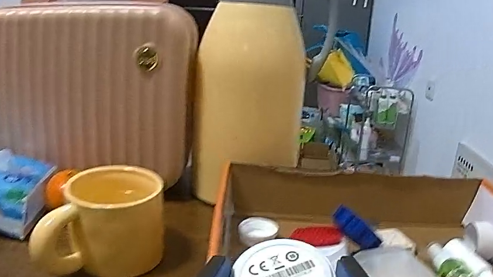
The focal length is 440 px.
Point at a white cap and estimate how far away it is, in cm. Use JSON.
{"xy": [258, 229], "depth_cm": 46.4}
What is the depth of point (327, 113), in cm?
282.5
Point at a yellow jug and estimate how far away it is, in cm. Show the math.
Pixel: (251, 79)
Endpoints: (196, 69), (304, 90)
Apparent span = sqrt((304 - 196)^2 + (90 - 69)^2) = 110 px
Physical span ≈ 13.5 cm
Depth = focal length * physical span / apparent span = 440 * 13.5 / 110 = 54.0 cm
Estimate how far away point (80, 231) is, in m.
0.36
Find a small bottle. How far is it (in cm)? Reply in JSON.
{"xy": [459, 264], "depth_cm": 40.2}
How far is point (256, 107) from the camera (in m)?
0.51
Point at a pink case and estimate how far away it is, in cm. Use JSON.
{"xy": [82, 88], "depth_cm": 47.3}
